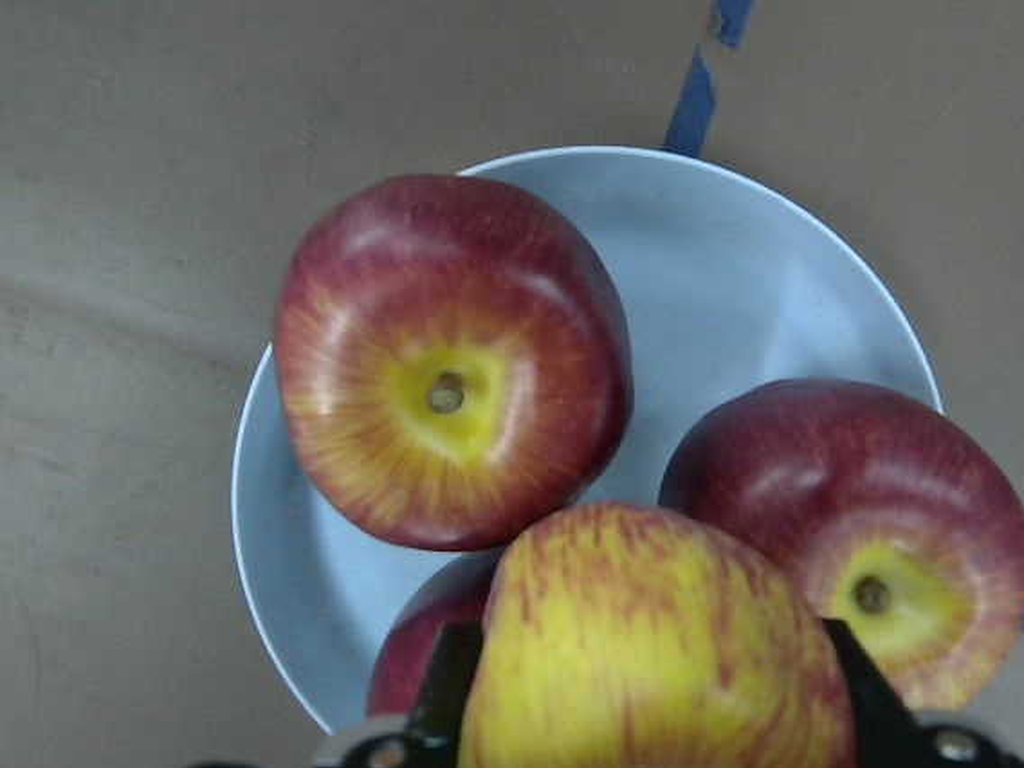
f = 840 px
- width (the apple @ <451, 334>): 7cm.
- lens-to-apple @ <451, 334> distance: 16cm.
